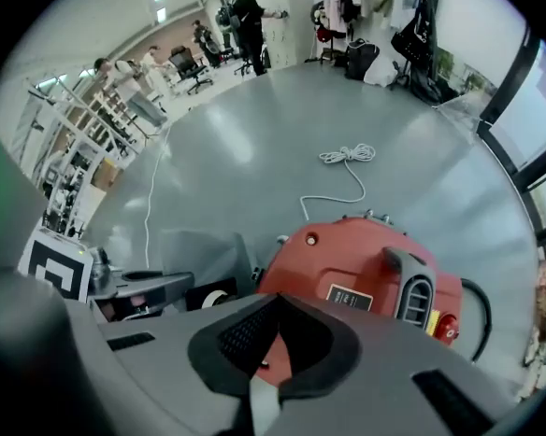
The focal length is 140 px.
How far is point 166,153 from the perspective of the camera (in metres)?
1.018

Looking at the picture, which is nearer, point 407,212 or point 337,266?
point 337,266

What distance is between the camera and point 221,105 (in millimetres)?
1158

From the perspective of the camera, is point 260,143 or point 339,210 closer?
point 339,210

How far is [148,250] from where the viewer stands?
0.681 meters

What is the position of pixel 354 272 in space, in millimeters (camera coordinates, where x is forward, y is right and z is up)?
(111, 73, -48)

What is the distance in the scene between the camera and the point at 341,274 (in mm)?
113

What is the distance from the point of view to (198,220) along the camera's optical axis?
2.203ft

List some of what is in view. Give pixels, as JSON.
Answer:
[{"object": "coiled cord", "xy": [348, 155]}]

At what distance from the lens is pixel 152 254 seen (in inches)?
26.11

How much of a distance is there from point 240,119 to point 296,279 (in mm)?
1175

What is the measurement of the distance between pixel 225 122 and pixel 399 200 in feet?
4.085

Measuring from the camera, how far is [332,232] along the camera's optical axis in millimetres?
127

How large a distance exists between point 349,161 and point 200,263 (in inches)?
29.70

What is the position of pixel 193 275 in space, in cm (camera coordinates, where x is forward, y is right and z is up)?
(16.8, -10.8, -7.7)

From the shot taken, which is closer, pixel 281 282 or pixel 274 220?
pixel 281 282

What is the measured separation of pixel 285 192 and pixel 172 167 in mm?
883

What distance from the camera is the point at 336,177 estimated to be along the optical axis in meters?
0.617
